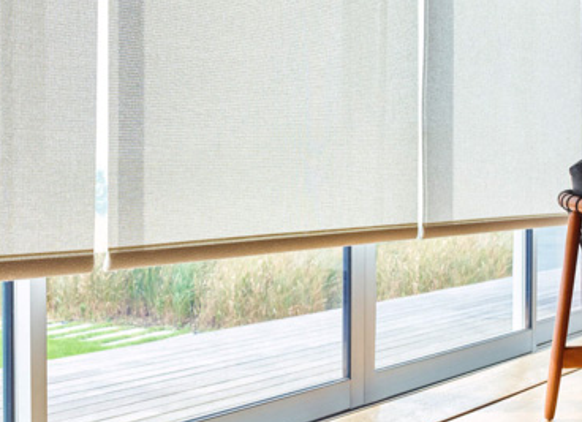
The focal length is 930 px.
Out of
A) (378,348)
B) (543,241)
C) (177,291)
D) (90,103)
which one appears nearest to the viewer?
(90,103)

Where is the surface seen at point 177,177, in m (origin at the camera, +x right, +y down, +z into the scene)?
(-0.26, -0.08, 2.17)

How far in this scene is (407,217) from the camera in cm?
290

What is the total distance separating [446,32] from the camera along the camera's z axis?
3.10 meters

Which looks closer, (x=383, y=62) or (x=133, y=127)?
(x=133, y=127)

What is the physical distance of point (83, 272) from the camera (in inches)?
79.2

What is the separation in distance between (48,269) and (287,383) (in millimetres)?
1095

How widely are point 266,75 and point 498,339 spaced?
182 centimetres

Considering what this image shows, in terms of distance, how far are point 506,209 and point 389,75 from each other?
84 centimetres

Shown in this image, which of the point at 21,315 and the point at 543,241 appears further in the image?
the point at 543,241

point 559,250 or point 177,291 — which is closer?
point 177,291

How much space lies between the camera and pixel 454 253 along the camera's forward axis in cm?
354

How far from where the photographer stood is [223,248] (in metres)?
2.29

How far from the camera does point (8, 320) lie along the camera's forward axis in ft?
6.94

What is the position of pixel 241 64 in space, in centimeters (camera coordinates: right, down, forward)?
(-12, -37, 232)

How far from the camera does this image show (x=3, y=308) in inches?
83.0

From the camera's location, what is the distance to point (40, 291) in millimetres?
2115

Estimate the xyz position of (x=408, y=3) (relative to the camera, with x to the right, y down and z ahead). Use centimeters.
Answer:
(37, -66, 292)

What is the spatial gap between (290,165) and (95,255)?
63 centimetres

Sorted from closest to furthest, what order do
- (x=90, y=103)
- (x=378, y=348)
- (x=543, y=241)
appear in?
1. (x=90, y=103)
2. (x=378, y=348)
3. (x=543, y=241)

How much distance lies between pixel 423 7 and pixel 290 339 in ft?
3.73

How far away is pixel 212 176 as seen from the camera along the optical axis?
2254mm

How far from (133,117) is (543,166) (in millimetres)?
2052
